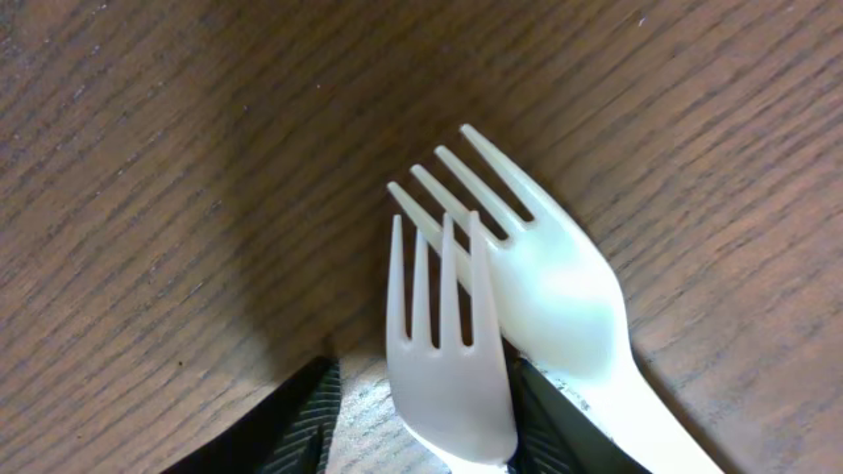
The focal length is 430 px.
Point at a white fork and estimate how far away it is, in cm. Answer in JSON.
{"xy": [449, 386], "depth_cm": 8.3}
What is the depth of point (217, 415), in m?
0.100
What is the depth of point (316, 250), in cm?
8.8
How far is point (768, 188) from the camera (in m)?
0.082
